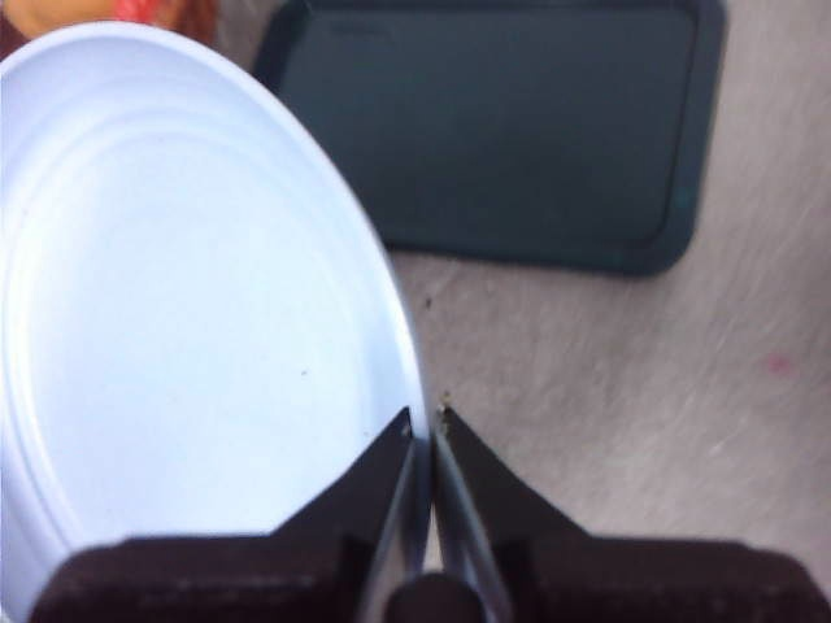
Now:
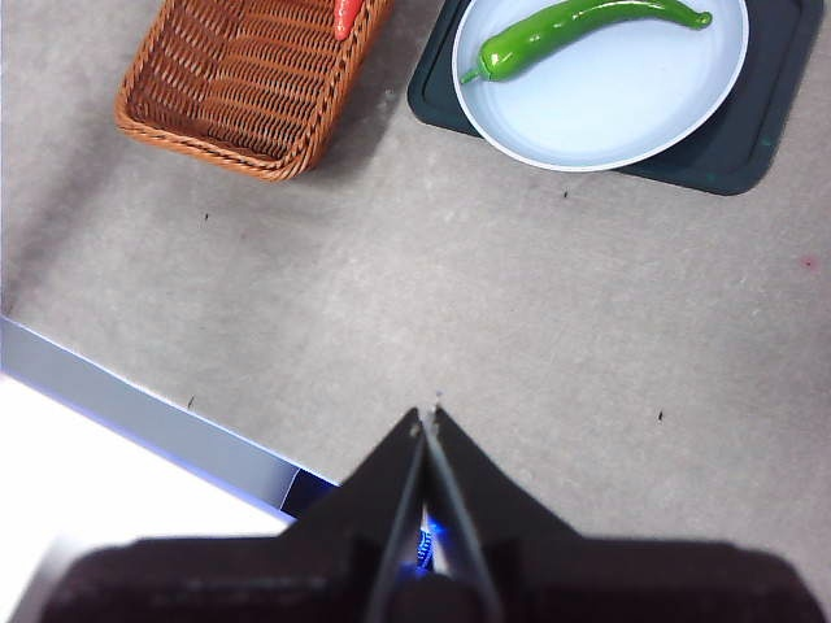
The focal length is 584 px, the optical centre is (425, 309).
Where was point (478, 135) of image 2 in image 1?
hidden
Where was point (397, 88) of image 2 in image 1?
hidden
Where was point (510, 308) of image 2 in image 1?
hidden
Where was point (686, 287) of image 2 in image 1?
[610, 422]
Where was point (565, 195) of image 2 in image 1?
[428, 304]
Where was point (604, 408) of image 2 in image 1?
out of view
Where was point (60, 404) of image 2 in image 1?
out of view
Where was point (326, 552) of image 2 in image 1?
on the gripper
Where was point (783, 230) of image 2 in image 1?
[732, 319]
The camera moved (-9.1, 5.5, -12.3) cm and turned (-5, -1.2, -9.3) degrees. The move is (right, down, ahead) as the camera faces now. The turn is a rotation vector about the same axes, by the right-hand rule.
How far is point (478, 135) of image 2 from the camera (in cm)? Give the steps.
In image 1: hidden, so can't triangulate
Depth by eye ≈ 45.1 cm
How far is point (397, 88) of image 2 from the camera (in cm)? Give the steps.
In image 1: hidden, so can't triangulate
Depth by eye ≈ 48.2 cm
